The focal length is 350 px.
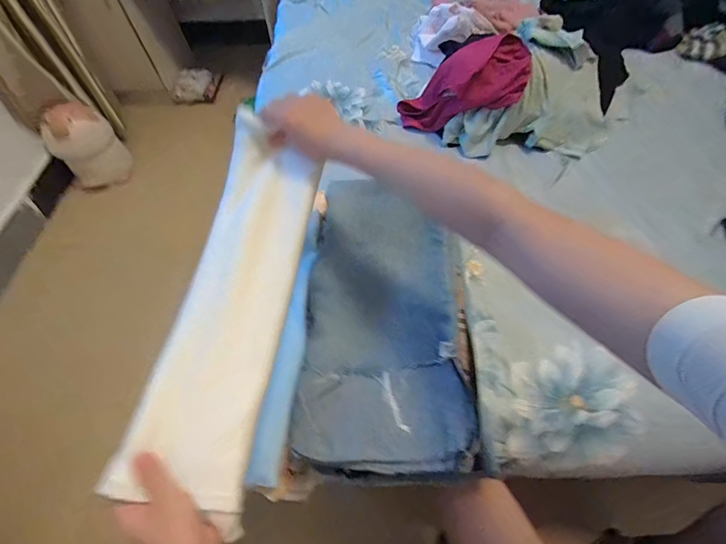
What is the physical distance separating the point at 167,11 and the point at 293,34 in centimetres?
85.7

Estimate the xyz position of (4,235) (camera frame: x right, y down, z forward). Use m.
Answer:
(-1.328, -0.136, 1.307)

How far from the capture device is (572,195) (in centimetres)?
81.1

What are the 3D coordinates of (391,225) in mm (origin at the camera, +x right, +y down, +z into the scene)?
(46, -75, 564)

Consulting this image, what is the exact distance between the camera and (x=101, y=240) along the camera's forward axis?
112.5 cm

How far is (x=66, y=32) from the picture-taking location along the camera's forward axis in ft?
4.345

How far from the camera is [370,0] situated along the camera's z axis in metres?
1.268

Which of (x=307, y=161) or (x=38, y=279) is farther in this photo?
(x=38, y=279)

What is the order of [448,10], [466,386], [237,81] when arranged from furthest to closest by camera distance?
[237,81]
[448,10]
[466,386]

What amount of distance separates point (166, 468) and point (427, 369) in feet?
0.997

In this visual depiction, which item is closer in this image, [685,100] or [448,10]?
[685,100]

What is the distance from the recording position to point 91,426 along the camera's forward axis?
1.059 metres

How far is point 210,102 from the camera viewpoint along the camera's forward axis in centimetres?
179.3

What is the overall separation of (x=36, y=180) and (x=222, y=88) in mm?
916

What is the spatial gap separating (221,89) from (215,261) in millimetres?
1723

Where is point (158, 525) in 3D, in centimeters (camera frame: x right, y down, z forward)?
(-18.9, 23.4, 32.5)

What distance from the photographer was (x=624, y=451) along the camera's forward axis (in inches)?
20.69

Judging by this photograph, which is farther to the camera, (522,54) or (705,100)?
(705,100)

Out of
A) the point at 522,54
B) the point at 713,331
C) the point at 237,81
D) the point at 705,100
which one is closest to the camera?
the point at 713,331

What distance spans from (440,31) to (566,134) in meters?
0.458

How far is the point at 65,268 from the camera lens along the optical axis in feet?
3.390

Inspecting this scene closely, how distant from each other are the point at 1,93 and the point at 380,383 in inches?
66.49

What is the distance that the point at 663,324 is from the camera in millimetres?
208
